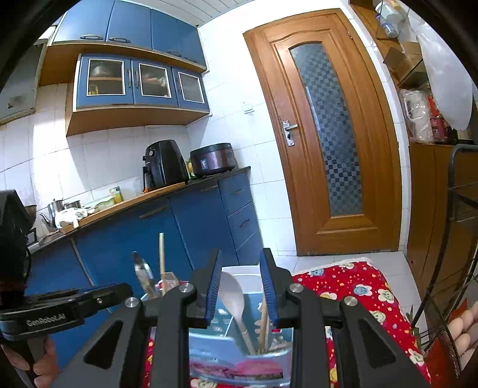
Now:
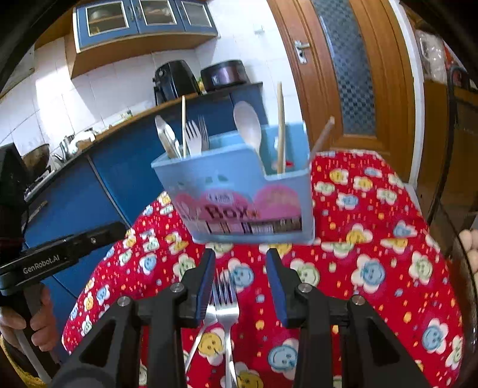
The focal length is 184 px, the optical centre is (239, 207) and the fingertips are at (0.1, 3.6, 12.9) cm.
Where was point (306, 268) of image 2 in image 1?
out of view
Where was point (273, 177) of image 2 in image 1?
[254, 356]
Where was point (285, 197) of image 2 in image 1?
[266, 365]
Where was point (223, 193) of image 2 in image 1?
[205, 358]
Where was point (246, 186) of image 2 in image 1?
[228, 359]
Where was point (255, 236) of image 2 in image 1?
[238, 380]
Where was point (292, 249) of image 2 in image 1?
out of view
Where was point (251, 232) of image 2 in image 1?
[234, 378]
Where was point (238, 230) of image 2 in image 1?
[221, 376]
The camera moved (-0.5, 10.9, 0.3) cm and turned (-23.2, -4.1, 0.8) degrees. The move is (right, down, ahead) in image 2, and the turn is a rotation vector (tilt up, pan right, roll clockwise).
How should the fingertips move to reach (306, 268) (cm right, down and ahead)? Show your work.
Match in image 1: out of view, so can't triangulate
Depth ~ 18.0 cm
Right of the camera ~ 7.2 cm
Down from the camera ~ 6.6 cm
From the fingertips = (right, down, depth) - fingertips = (7.2, 6.6, 18.0) - (0.1, 3.6, 12.9) = (7.1, 3.0, 5.1) cm
Between the fingers? no
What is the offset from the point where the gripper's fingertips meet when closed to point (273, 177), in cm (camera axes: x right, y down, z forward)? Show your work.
Match in image 1: (254, 356)
Lens distortion: too large to triangulate
Depth ~ 17.4 cm
Right of the camera = (x - centre x) * depth / focal length = (273 - 239) * 17.4 / 184 = 3.2 cm
Down from the camera = (y - centre y) * depth / focal length = (177 - 207) * 17.4 / 184 = -2.8 cm
From the fingertips = (right, down, depth) - fingertips = (3.2, -2.8, 17.4) - (0.1, 3.6, 12.9) = (3.1, -6.4, 4.5) cm
Between the fingers? no
